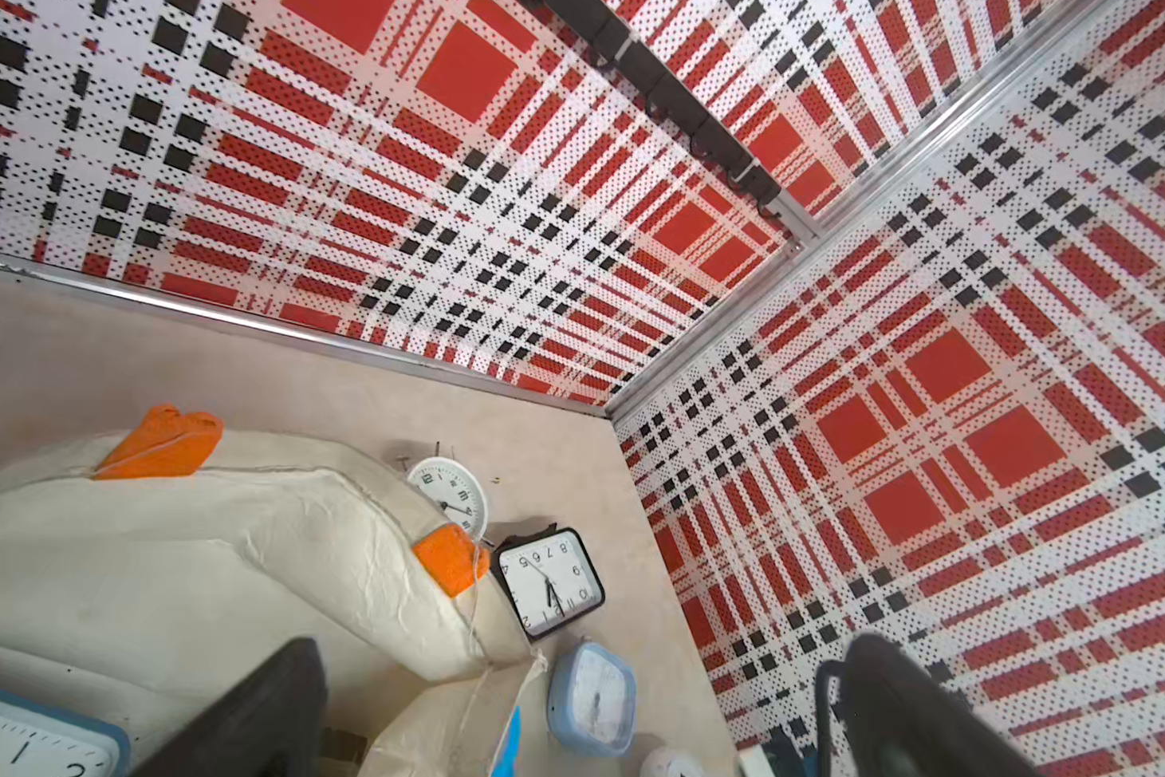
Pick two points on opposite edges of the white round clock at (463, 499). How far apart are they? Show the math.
Physical size ≈ 9.5 cm
Edge pixels: (422, 461), (487, 522)
Size in the image = sqrt((487 - 422)^2 + (522 - 461)^2) = 89 px
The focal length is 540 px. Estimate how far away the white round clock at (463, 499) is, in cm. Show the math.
Depth = focal length * physical size / size in the image = 540 * 9.5 / 89 = 57.6 cm
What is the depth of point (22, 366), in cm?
42.7
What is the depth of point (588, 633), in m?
0.659
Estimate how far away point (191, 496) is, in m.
0.284
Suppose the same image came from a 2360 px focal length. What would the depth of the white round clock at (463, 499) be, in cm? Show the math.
Depth = focal length * physical size / size in the image = 2360 * 9.5 / 89 = 251.9 cm
